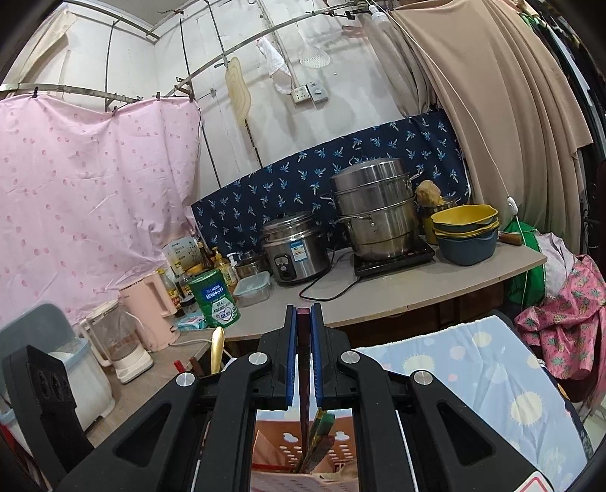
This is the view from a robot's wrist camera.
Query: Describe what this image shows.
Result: A black gripper reaches toward a curtained home kitchen area with stacked metal pots, a rice cooker, a blender, colorful basins and a perforated utensil holder.
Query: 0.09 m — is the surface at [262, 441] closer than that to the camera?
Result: no
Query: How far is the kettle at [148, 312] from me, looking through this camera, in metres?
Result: 0.609 m
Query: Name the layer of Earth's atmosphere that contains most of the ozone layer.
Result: Most of the ozone layer is in the stratosphere.
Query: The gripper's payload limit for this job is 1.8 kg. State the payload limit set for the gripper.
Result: The gripper's payload limit is 1.8 kg.
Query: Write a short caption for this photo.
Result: Gripper facing a cluttered kitchen counter
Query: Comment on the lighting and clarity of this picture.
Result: The scene is evenly lit and mostly clear, with the objects on the counter easy to make out.
